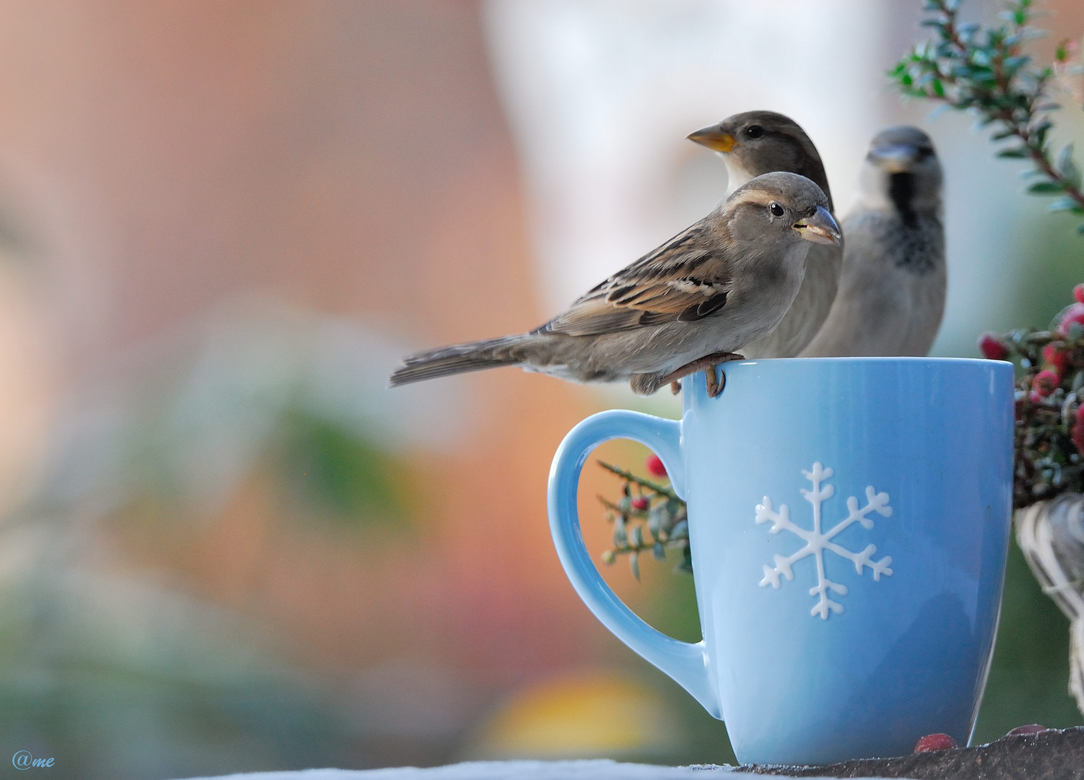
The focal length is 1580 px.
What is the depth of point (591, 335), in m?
0.489
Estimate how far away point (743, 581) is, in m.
0.395
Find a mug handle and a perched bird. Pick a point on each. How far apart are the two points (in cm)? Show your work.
Mug handle: at (586, 572), depth: about 42.7 cm
Perched bird: at (670, 297), depth: about 46.8 cm
Gap across the image: about 8.1 cm
Depth gap = 46.8 - 42.7 = 4.1 cm
Total distance = sqrt(gap across the image^2 + depth gap^2) = sqrt(8.1^2 + 4.1^2) = 9.1 cm
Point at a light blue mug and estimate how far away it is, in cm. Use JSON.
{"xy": [825, 546], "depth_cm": 38.2}
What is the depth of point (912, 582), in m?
0.385
